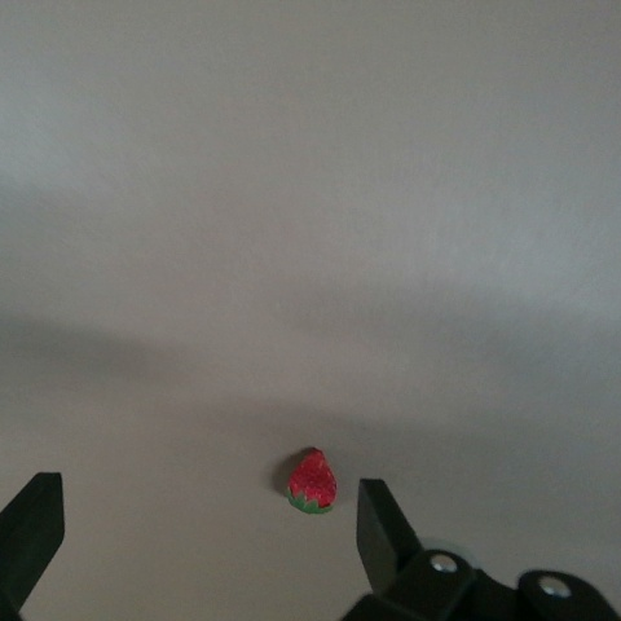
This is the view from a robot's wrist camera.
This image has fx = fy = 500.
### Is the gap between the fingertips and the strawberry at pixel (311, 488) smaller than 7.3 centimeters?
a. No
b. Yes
a.

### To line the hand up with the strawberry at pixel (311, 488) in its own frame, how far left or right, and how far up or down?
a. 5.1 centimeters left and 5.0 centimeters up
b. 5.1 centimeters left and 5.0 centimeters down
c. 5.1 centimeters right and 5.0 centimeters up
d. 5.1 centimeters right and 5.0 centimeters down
d.

